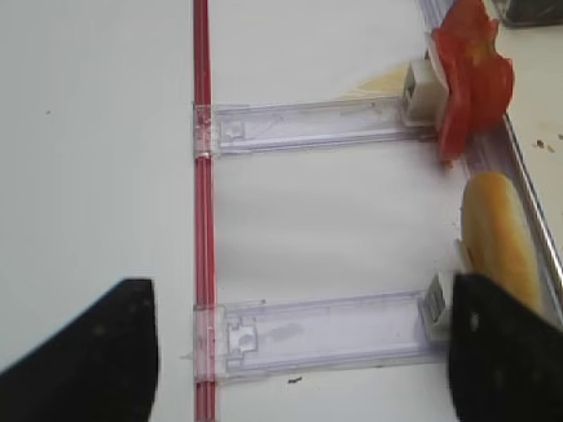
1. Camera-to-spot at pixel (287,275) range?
Around 0.353 m.
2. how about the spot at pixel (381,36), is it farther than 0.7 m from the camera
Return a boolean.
False
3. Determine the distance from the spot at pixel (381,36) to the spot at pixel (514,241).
Around 0.233 m.
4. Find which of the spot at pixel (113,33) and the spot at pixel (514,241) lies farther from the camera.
The spot at pixel (113,33).
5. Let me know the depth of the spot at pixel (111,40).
Around 0.446 m.
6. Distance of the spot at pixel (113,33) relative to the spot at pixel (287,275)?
Around 0.226 m.
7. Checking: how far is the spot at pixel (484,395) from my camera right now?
Around 0.102 m.
